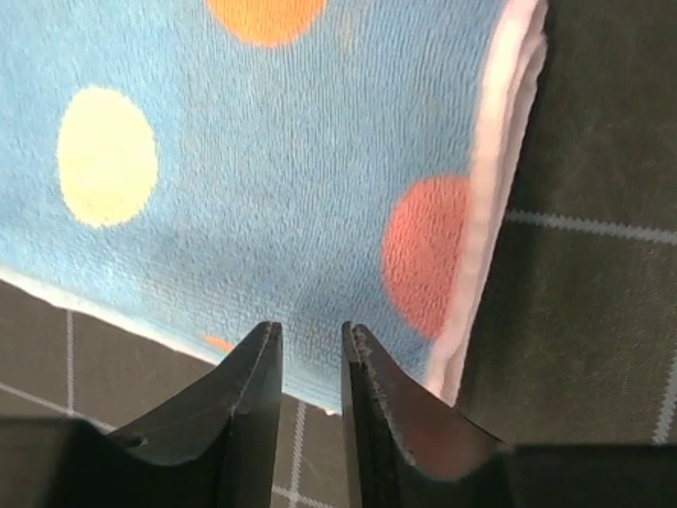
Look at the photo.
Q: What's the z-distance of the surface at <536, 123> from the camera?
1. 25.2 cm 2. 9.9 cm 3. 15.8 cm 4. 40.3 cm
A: 3. 15.8 cm
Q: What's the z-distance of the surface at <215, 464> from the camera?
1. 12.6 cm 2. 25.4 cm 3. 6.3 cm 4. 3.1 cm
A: 3. 6.3 cm
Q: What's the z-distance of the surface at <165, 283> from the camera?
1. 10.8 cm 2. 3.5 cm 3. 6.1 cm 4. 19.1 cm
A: 4. 19.1 cm
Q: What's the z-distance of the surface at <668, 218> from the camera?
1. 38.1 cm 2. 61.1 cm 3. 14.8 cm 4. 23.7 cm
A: 3. 14.8 cm
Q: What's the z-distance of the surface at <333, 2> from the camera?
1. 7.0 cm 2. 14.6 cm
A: 2. 14.6 cm
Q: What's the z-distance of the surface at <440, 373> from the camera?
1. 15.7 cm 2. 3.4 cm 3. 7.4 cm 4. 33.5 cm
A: 1. 15.7 cm
